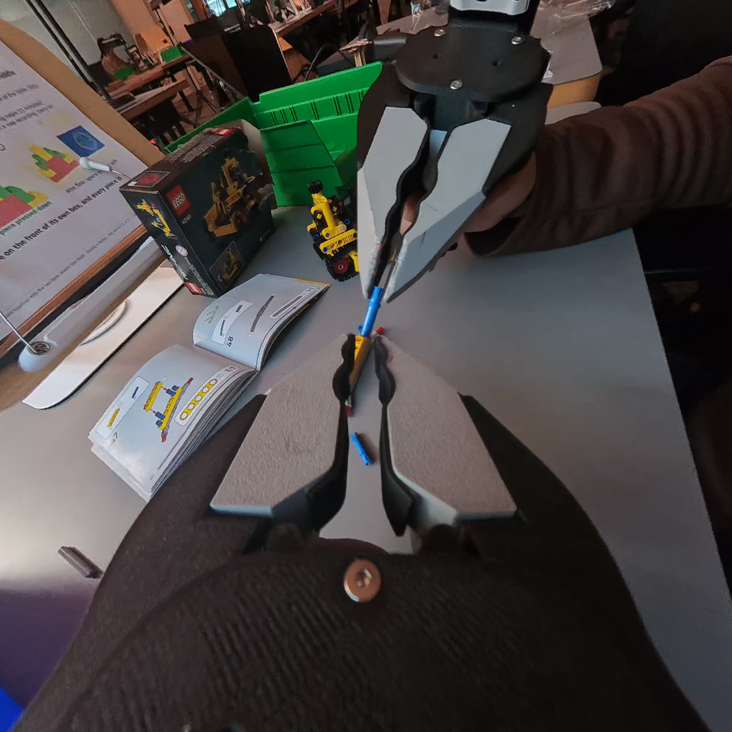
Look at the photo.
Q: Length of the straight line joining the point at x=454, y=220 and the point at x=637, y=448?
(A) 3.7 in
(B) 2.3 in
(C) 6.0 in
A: C
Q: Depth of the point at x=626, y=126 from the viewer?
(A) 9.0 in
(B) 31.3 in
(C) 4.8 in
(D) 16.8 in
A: A
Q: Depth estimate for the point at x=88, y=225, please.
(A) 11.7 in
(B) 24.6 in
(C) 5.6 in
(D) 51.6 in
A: A
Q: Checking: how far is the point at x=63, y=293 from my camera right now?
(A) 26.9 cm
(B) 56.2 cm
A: A
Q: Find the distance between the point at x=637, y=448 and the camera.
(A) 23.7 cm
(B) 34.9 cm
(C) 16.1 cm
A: C
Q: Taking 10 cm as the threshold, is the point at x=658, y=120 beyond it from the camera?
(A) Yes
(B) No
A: A
